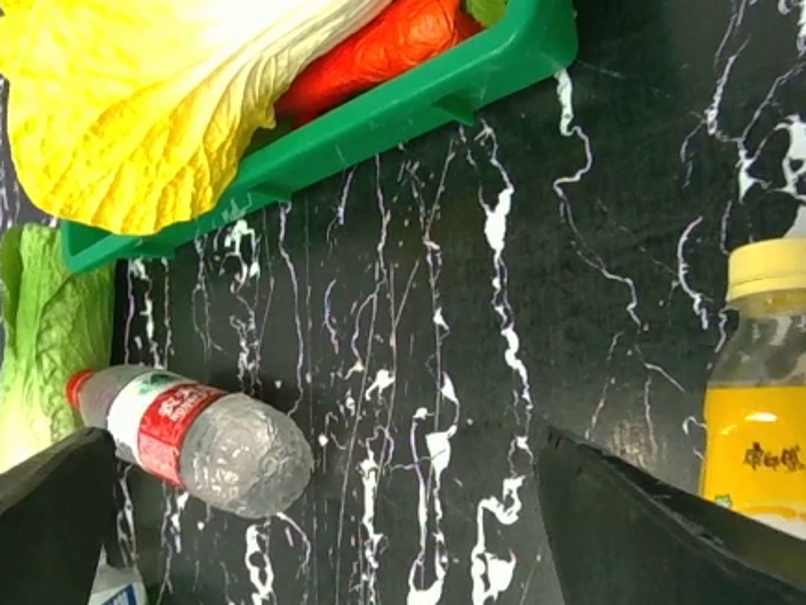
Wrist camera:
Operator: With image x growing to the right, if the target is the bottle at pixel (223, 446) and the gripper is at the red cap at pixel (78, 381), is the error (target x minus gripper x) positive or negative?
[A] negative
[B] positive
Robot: B
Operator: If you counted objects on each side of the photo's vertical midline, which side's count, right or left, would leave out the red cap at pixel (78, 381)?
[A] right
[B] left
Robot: A
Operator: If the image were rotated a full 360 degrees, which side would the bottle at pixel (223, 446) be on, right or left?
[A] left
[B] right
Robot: A
